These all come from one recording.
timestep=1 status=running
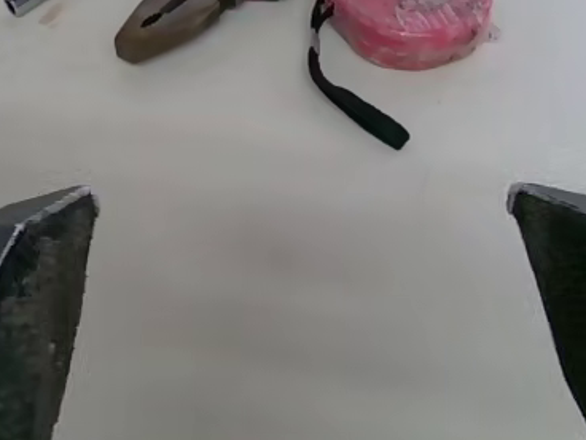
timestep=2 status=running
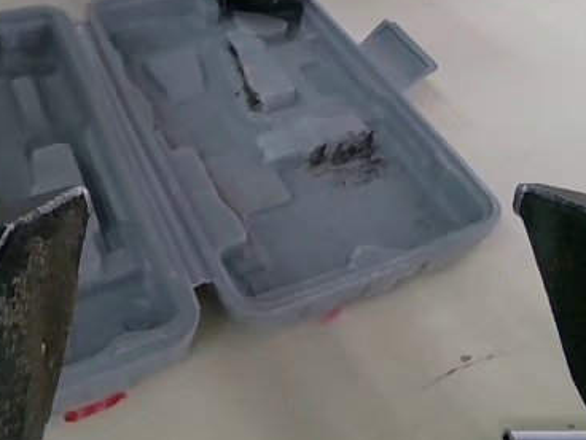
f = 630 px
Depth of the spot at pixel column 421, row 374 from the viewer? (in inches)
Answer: 8.9
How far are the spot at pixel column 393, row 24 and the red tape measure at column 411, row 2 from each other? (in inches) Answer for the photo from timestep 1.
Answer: 0.6
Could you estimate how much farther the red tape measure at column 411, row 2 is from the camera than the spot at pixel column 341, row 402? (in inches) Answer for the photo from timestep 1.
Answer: 2.8
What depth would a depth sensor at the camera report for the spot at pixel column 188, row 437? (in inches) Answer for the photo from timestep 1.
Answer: 6.0
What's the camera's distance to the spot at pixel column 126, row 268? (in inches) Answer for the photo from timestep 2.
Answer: 8.8
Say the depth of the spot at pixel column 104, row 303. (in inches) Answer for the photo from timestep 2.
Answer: 8.6
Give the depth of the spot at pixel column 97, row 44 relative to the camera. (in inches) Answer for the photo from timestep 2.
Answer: 11.5
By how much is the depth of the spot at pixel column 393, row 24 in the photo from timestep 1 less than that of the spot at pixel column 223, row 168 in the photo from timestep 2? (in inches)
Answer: 1.6
